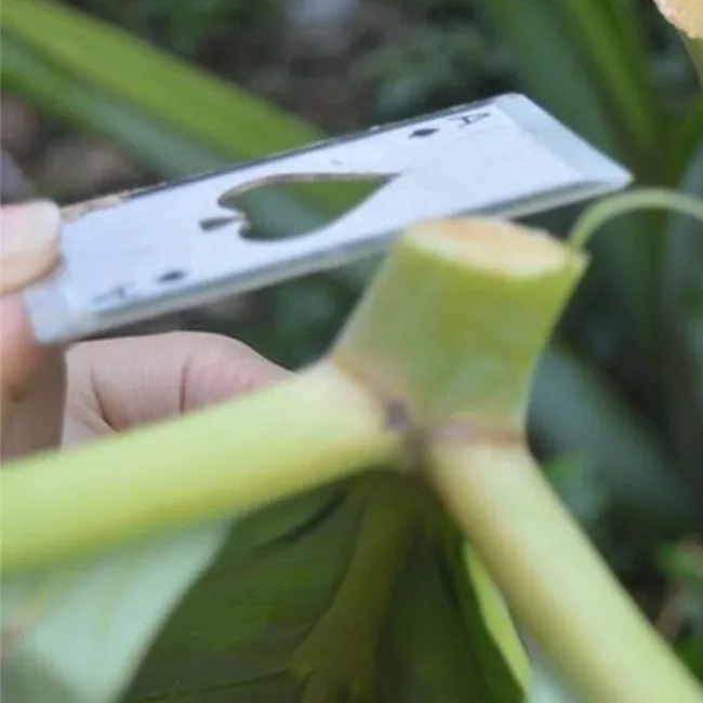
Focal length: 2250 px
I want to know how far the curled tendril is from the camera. 12.6 in
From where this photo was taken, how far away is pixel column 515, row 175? 12.6 in
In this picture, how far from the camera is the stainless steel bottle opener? 12.4 in
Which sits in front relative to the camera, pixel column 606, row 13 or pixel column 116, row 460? pixel column 116, row 460
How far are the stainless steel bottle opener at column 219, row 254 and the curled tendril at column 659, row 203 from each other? 2.5 in
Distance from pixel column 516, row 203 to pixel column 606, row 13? 13.9 in
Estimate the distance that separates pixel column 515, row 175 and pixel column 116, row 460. 2.9 in
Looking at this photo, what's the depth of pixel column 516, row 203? 12.4 in
